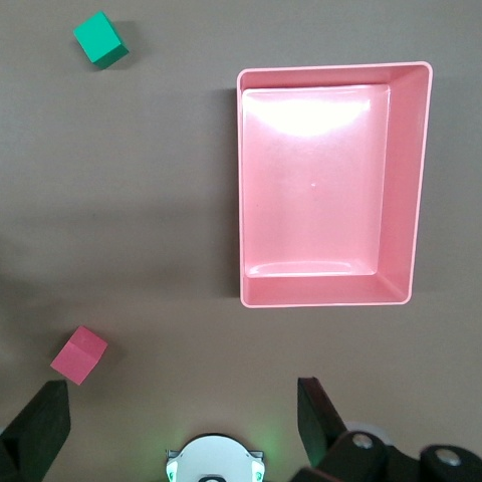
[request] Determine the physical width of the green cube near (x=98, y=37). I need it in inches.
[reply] 2.0 inches
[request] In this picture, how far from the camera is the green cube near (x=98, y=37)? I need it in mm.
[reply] 521 millimeters
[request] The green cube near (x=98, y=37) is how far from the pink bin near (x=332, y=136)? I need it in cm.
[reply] 36.3 centimeters
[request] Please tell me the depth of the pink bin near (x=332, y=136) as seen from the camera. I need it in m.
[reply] 0.590 meters
